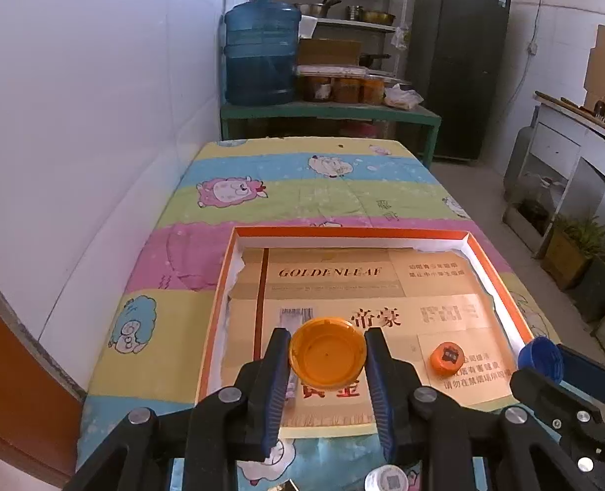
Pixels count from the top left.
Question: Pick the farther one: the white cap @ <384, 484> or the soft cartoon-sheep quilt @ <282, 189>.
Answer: The soft cartoon-sheep quilt

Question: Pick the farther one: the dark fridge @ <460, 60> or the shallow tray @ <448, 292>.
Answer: The dark fridge

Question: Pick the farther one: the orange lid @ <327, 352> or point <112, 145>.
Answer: Point <112, 145>

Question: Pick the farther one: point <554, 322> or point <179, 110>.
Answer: Point <554, 322>

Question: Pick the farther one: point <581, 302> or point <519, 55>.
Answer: Point <519, 55>

